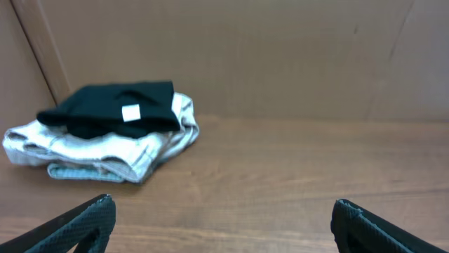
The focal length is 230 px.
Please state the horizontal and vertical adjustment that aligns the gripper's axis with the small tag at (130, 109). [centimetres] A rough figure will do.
Aligning the claw with the small tag at (130, 109) in the gripper's own frame takes 15 cm to the left and 7 cm down.
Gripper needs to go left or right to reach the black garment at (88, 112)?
I'd say left.
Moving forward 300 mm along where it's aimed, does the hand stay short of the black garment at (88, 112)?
no
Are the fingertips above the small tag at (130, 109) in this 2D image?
No.
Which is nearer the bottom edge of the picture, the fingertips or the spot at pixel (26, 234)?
The spot at pixel (26, 234) is closer to the bottom edge than the fingertips.
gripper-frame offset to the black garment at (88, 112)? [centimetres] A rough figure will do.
It's 21 cm to the left, 6 cm down and 24 cm forward.
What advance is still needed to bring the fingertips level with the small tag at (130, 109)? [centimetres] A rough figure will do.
27 cm along the approach axis.
